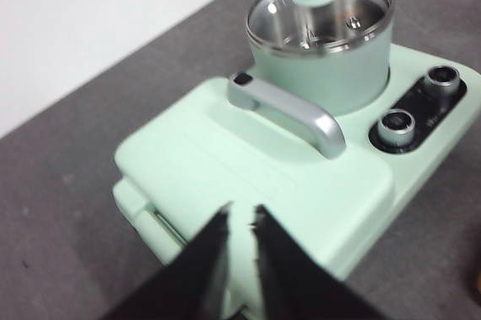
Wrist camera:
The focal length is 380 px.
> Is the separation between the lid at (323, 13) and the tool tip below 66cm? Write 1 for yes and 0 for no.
1
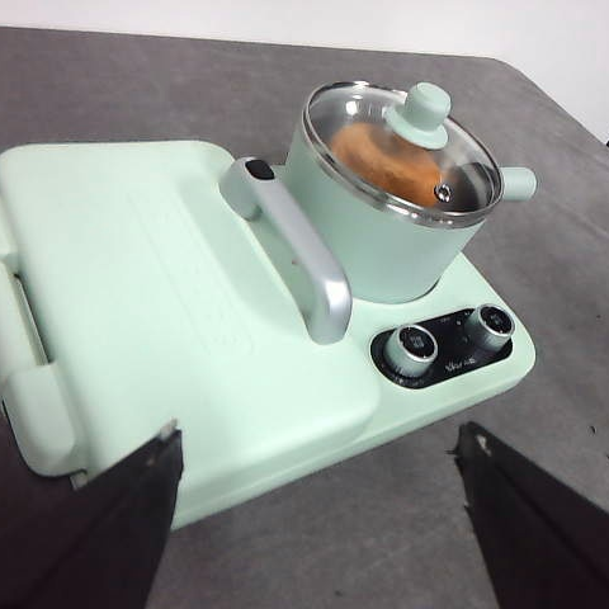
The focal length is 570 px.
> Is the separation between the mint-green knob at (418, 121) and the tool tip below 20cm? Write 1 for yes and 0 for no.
0
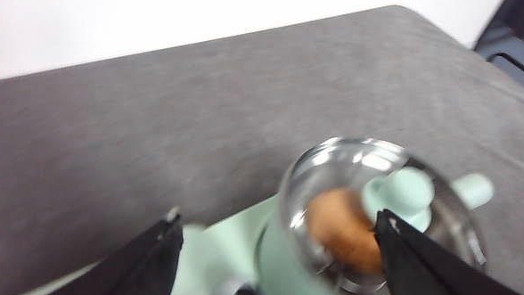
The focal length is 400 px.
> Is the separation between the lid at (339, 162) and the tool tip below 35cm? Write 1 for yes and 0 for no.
1
